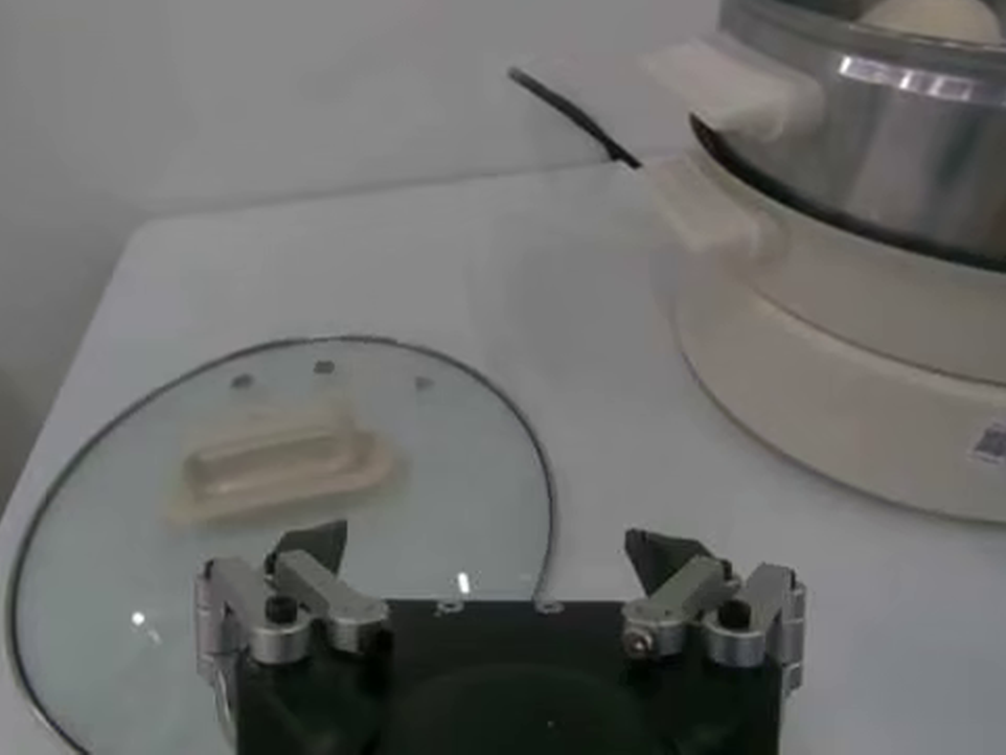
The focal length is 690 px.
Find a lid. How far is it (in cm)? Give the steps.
Pixel: (450, 523)
Opposite edges: (13, 661), (512, 406)
Span in the image = sqrt((512 - 13)**2 + (661 - 406)**2) = 560 px
Actual span ~ 27.8 cm
Depth = focal length * actual span / span in the image = 690 * 27.8 / 560 = 34.3 cm
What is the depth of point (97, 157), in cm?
58.1
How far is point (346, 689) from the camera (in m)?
0.132
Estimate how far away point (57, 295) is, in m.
0.652
